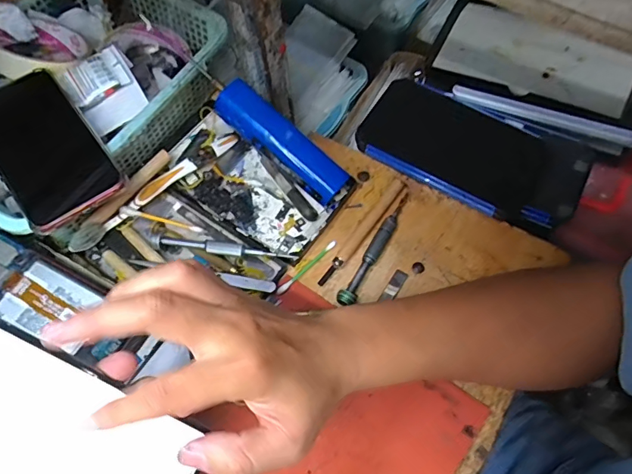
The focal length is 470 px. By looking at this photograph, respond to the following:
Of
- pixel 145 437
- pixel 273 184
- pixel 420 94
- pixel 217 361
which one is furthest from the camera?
pixel 420 94

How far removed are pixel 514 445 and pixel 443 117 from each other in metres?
0.364

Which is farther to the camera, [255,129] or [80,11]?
[80,11]

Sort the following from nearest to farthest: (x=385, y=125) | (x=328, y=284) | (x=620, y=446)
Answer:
(x=328, y=284) < (x=385, y=125) < (x=620, y=446)

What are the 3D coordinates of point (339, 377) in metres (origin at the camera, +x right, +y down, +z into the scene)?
(0.015, 0.089, 0.284)

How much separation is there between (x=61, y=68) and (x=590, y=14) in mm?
404

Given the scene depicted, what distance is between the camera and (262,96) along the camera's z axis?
42.9cm

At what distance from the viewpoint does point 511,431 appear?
1.599 feet

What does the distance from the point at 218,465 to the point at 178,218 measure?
258mm

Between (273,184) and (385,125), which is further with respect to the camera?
(385,125)

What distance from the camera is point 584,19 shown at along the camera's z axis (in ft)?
0.847

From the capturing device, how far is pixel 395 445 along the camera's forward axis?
338 millimetres

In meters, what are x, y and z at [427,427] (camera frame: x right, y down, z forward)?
(0.086, 0.147, 0.342)

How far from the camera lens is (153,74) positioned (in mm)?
479

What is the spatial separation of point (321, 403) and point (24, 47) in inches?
17.22

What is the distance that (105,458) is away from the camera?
255 millimetres

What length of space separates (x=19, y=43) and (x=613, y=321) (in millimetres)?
550

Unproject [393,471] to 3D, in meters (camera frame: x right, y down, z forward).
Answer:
(0.058, 0.175, 0.330)

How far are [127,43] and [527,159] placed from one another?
1.316ft

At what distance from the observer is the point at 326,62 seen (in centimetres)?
62.0

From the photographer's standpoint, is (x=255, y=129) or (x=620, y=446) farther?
(x=620, y=446)

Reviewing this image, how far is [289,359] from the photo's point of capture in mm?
261

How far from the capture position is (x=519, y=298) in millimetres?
321
